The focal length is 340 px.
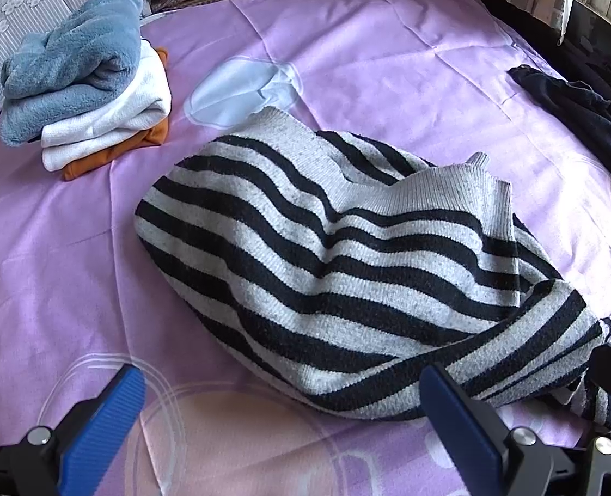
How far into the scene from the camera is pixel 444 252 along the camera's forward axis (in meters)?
0.206

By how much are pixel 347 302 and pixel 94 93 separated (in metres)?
0.315

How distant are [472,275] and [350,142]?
16.5cm

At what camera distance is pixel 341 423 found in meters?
0.199

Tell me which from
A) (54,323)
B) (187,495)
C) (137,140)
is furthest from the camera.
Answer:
(137,140)

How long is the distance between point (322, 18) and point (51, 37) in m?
0.385

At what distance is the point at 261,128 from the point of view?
254 mm

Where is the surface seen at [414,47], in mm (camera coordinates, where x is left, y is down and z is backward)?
(-162, -296, -410)

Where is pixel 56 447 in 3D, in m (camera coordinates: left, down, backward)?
(0.061, 0.048, -0.054)

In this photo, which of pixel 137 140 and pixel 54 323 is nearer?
pixel 54 323

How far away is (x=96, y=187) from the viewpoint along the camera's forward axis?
310 mm

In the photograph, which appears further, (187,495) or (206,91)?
(206,91)

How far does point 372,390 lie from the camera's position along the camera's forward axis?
0.162 m

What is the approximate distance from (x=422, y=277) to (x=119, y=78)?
32.8 cm

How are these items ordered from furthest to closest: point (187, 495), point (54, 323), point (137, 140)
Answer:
point (137, 140)
point (54, 323)
point (187, 495)

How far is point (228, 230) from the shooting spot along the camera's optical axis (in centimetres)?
20.5

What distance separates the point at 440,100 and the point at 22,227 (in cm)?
52.4

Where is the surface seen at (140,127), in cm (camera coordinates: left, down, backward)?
(17.3, -13.3, -31.1)

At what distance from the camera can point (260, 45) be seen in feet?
1.311

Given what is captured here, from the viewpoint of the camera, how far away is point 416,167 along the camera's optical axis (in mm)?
306

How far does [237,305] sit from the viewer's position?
0.188 meters

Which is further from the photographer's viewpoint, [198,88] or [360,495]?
[198,88]

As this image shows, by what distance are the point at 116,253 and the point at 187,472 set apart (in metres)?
0.196
